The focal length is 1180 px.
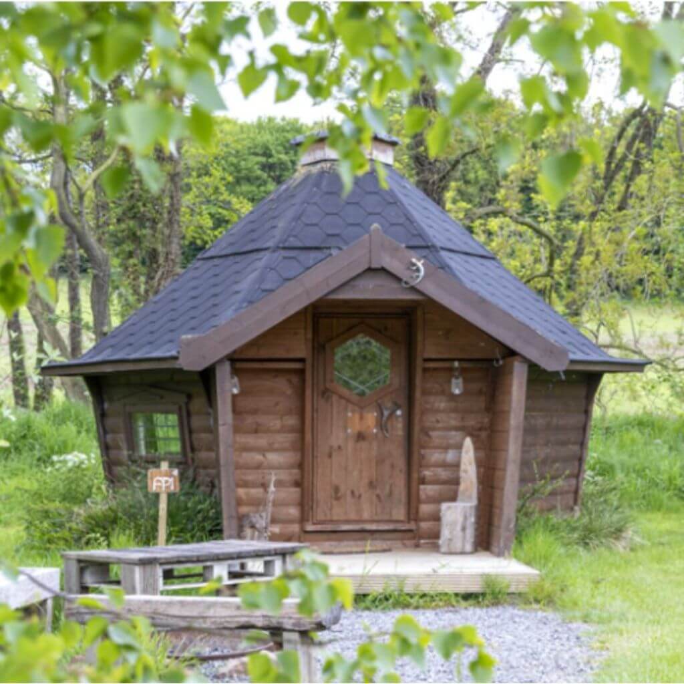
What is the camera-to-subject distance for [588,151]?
2072mm

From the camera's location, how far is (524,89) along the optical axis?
1.93 metres

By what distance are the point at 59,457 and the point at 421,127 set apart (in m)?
13.0

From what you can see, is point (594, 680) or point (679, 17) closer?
point (594, 680)

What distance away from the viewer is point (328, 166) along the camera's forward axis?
12.0 metres

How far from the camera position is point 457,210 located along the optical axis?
2191cm

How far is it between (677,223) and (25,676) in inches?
658

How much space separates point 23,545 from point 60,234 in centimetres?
923

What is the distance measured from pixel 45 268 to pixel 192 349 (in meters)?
7.13

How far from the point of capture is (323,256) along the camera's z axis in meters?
10.8

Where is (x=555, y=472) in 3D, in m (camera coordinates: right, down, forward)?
(2.16, 1.32, 11.90)

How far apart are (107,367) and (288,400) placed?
72.0 inches

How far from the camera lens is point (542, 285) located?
2095 centimetres

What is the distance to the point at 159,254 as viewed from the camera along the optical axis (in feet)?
67.7

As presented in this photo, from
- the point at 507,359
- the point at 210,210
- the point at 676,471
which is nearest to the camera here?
the point at 507,359

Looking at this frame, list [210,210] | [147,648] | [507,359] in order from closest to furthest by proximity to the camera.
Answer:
[147,648] → [507,359] → [210,210]

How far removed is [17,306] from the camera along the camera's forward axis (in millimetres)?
2467

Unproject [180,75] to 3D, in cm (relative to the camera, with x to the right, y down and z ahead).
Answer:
(-23, -39, 171)

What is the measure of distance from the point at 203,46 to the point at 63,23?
0.23 m

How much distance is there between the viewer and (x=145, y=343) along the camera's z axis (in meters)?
11.1

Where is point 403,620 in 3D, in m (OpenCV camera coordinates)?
(0.13, 0.59, 2.49)

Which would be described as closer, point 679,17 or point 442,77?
point 442,77

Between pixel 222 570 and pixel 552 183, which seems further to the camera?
pixel 222 570
